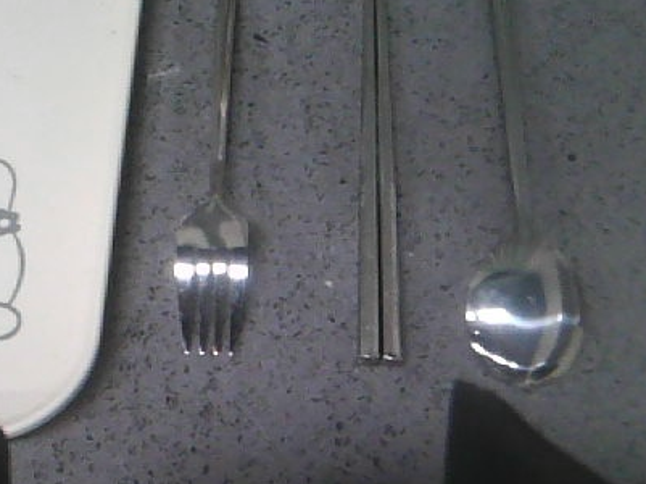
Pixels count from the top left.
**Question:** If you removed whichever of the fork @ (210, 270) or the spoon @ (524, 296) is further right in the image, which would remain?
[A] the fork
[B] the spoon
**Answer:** A

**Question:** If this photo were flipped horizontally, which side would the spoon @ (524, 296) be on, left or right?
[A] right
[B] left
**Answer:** B

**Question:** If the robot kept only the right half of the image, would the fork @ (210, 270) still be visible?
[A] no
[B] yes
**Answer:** A

